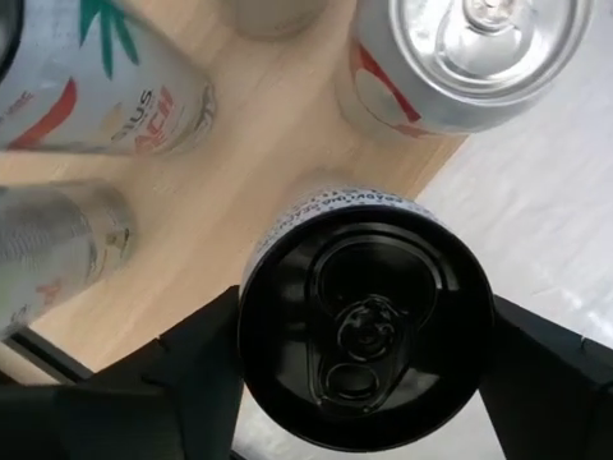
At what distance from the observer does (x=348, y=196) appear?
0.298 feet

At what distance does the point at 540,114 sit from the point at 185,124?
230 millimetres

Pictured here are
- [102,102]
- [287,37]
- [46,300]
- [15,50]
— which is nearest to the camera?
[15,50]

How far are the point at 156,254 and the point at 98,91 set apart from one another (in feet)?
0.453

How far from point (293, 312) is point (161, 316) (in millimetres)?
168

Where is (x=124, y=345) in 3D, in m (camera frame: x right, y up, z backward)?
(-0.103, -0.065, -0.236)

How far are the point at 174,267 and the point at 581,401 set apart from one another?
0.204 metres

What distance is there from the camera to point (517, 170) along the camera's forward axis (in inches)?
10.85

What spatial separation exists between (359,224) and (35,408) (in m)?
0.062

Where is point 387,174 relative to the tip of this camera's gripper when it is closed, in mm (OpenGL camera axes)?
(31, 51, -117)

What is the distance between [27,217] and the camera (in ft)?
0.500

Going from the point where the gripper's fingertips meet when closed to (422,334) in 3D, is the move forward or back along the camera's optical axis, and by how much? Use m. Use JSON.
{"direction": "back", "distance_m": 0.020}

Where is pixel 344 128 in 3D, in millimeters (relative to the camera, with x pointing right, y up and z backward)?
(20, 54, -223)

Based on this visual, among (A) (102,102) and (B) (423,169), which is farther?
(B) (423,169)

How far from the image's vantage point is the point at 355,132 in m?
0.223

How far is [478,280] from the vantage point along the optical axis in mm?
86

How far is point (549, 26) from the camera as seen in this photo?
4.04 inches

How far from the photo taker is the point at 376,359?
3.46 inches

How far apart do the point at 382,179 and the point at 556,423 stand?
0.557ft

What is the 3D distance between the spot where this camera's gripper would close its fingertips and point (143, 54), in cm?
9.5

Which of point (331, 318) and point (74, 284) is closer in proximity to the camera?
point (331, 318)

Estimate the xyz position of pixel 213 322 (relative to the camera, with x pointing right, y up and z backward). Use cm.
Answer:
(-1.8, -1.8, -8.3)

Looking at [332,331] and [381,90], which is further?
[381,90]

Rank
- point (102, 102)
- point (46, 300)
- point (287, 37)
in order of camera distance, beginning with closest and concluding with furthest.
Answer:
point (102, 102) < point (46, 300) < point (287, 37)

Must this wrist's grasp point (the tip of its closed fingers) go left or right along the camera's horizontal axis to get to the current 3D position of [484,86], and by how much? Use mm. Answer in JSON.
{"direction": "right", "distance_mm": 34}

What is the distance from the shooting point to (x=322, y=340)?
0.290 feet

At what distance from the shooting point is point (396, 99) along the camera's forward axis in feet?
0.400
